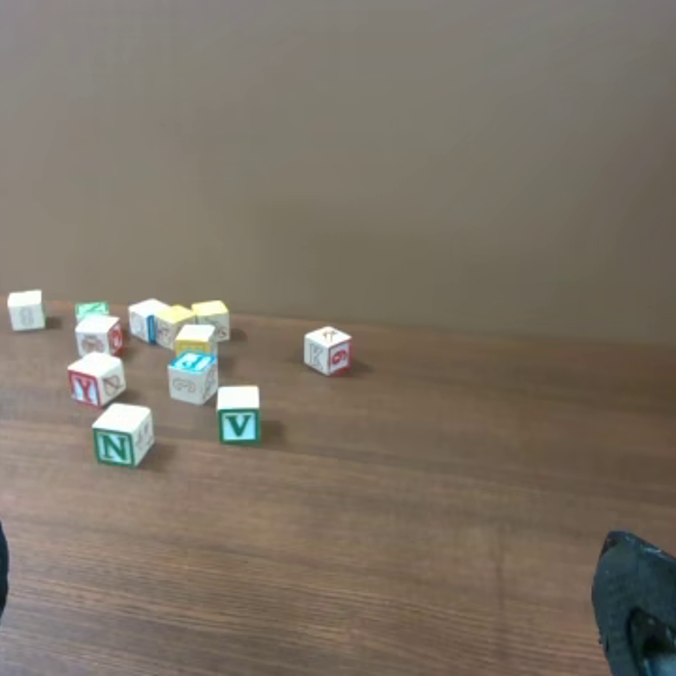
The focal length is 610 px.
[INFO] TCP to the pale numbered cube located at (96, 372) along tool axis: 14 in.
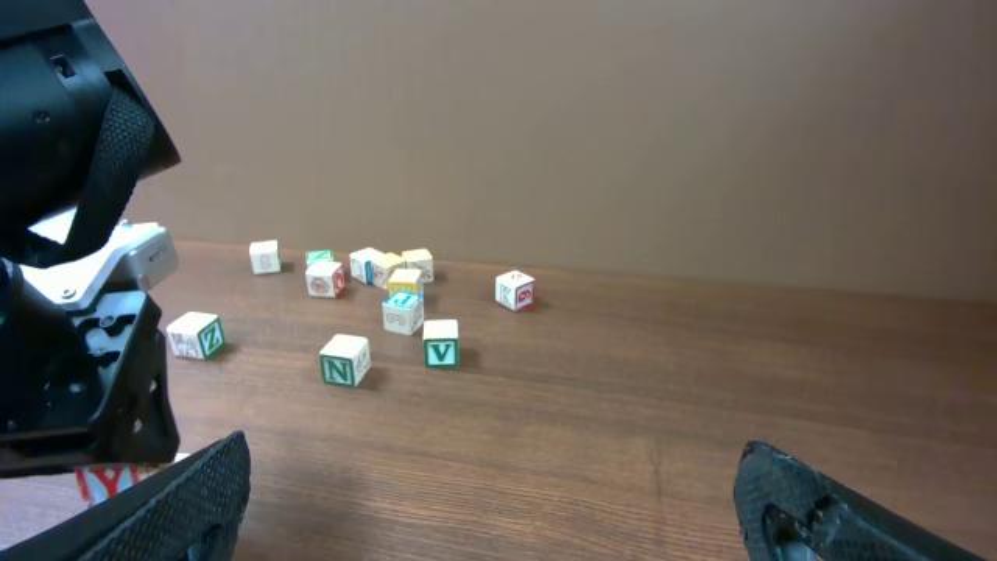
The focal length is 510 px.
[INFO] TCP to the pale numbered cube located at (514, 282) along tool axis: 16 in.
